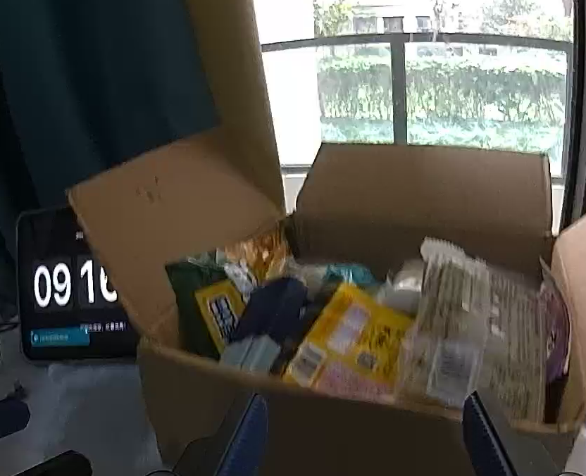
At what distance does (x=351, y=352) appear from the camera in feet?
0.924

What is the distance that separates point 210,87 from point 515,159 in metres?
0.319

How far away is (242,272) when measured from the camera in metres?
0.363

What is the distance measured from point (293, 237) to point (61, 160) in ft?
1.006

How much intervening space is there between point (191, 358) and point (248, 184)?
0.721 feet

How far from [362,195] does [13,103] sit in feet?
1.528

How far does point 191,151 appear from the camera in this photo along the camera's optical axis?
38.4cm

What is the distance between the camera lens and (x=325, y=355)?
275 mm

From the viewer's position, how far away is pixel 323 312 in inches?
11.44

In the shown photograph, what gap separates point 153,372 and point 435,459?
0.181 m

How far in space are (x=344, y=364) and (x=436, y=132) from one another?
1722 millimetres

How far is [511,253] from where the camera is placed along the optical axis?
1.206ft

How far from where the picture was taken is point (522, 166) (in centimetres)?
40.1

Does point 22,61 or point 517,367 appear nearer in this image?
point 517,367

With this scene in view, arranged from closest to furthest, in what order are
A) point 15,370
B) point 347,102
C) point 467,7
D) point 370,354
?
point 370,354 → point 15,370 → point 467,7 → point 347,102

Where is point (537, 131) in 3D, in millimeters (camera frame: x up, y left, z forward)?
(489, -1027, 1617)

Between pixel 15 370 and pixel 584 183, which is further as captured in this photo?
pixel 15 370

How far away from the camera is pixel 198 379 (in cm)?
24.6

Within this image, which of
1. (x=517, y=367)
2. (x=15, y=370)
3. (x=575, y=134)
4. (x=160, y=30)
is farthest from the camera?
(x=15, y=370)

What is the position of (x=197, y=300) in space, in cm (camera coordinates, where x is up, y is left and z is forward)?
(-4.6, 7.3, 32.3)

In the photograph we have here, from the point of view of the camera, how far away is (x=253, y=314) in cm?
32.6

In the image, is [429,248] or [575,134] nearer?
[429,248]

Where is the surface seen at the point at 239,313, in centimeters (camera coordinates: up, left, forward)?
(-6.0, 4.3, 34.3)
